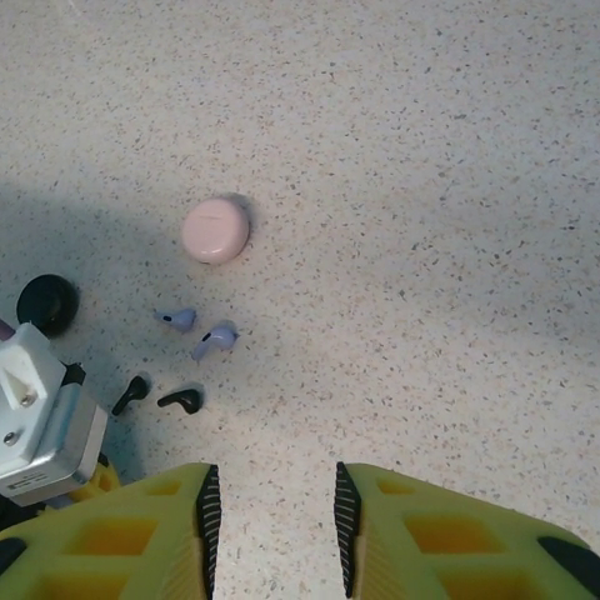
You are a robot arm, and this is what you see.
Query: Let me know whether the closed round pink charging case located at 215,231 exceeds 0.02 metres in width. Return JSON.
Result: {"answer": true}
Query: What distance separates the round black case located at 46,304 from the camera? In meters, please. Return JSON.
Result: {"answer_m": 0.368}
